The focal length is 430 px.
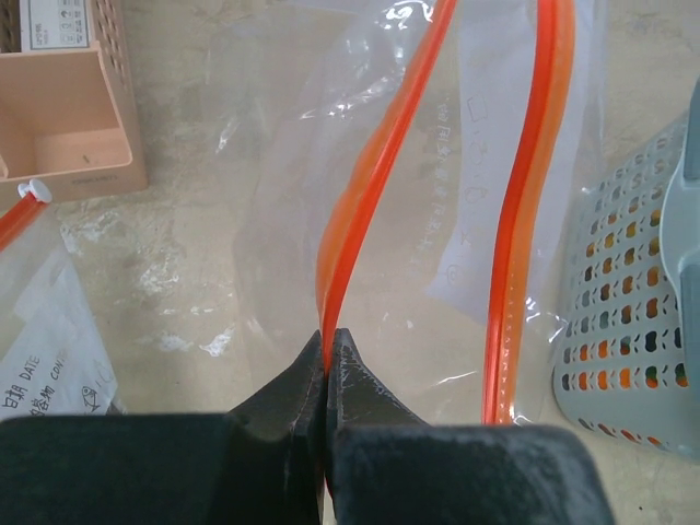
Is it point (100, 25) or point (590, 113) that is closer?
point (100, 25)

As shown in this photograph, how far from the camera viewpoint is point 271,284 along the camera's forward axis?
35.1 centimetres

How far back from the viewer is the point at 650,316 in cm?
27.7

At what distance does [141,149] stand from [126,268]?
101 mm

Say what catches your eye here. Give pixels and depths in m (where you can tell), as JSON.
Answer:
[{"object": "label", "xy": [55, 351], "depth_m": 0.197}, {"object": "red-orange zipper", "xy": [371, 186]}]

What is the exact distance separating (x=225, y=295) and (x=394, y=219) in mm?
161

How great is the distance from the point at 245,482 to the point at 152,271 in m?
0.331

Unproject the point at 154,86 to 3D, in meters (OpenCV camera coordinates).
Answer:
(-0.182, -0.162, 0.381)

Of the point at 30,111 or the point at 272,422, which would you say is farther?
the point at 30,111

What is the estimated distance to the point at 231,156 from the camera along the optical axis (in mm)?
375

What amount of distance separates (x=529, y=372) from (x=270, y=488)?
364 mm

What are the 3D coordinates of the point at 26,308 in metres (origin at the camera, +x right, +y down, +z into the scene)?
(-0.154, 0.020, 0.197)

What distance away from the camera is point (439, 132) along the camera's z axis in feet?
1.388

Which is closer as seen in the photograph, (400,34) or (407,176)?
(407,176)

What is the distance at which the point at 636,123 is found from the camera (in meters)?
0.474

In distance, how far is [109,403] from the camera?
210 millimetres

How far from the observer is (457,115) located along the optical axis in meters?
0.433

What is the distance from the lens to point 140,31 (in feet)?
1.295
